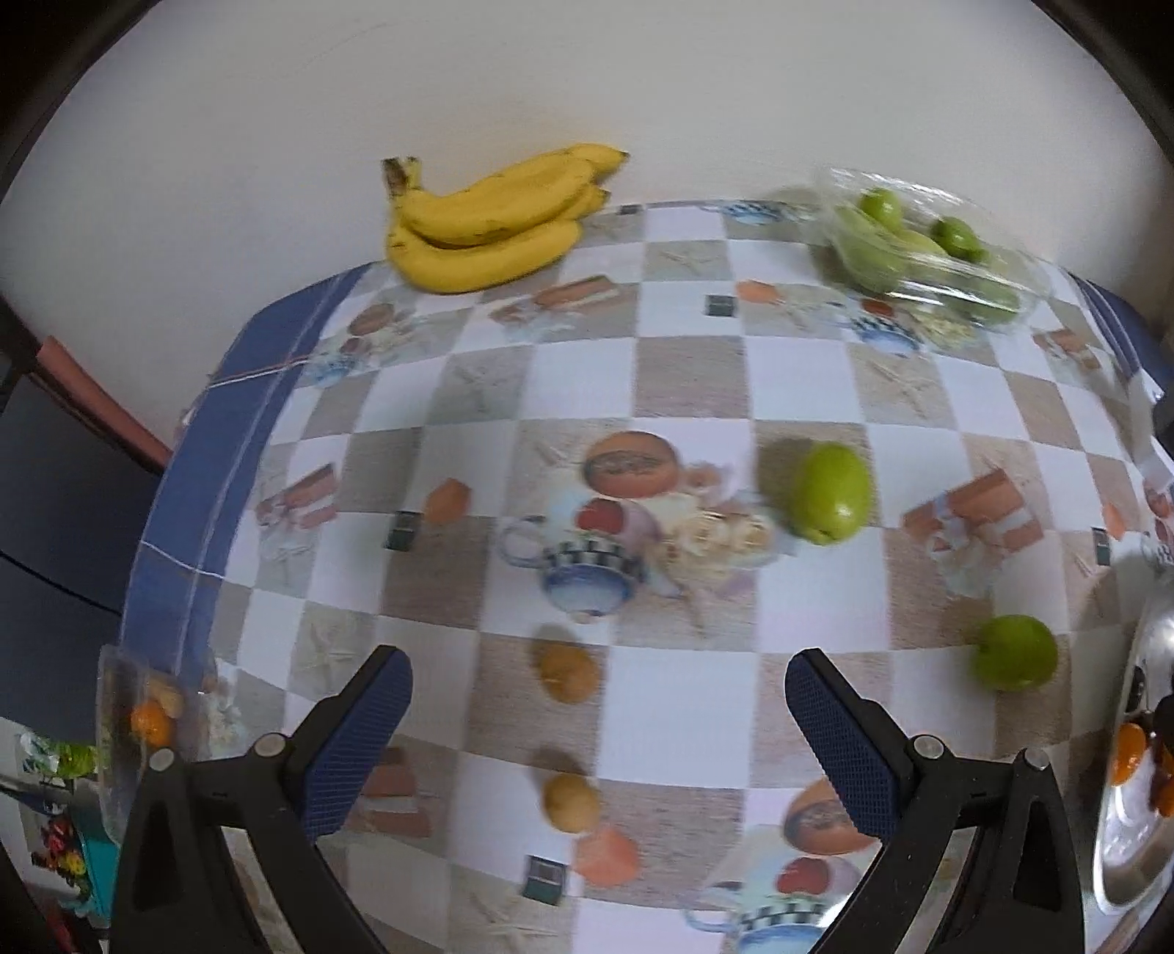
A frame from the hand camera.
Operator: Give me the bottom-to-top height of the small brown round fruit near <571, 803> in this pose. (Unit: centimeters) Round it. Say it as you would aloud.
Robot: two centimetres
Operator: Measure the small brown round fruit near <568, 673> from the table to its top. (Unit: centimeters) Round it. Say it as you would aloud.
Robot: two centimetres
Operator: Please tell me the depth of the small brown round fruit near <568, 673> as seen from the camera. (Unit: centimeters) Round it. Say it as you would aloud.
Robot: eighteen centimetres
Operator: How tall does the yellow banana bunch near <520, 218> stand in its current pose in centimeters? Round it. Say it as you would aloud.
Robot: ten centimetres
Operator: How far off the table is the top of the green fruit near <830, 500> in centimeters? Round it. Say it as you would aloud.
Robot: three centimetres
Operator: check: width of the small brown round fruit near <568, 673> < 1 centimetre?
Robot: no
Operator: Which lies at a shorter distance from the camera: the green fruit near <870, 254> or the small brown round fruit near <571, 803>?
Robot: the small brown round fruit
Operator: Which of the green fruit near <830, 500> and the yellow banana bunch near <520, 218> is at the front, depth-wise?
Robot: the green fruit
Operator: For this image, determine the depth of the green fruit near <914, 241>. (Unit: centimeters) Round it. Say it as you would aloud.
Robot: twenty-two centimetres
